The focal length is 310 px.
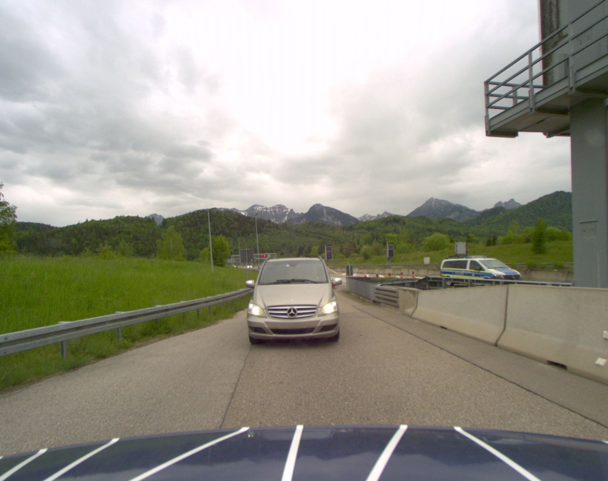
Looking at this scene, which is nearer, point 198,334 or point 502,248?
point 198,334

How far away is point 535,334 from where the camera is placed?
4.85 metres

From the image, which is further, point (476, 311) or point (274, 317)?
point (476, 311)

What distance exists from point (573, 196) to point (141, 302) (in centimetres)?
1273

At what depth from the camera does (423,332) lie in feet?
24.7

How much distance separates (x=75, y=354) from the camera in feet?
18.0

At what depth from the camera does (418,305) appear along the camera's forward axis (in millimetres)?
8875

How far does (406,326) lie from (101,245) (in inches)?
1523

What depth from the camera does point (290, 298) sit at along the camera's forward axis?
6011 mm

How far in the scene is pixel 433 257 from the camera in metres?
67.0

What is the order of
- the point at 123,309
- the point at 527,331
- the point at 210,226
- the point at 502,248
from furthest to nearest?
the point at 502,248
the point at 210,226
the point at 123,309
the point at 527,331

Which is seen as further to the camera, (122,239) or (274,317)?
(122,239)

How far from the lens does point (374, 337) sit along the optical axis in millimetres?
7155

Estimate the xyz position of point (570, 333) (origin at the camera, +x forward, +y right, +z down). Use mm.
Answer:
(4309, 3795, 1330)

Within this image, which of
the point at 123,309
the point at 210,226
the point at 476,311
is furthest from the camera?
the point at 210,226

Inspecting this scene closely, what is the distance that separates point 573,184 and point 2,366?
36.0 feet

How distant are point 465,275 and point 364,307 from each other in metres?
9.62

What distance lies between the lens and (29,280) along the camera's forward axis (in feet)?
32.7

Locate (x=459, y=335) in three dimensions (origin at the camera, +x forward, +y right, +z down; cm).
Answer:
(663, 342, 209)

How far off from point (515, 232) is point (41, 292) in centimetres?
8071

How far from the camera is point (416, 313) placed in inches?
352

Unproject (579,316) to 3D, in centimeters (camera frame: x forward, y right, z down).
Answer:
(417, 378, 106)

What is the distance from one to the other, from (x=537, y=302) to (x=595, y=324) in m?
0.93
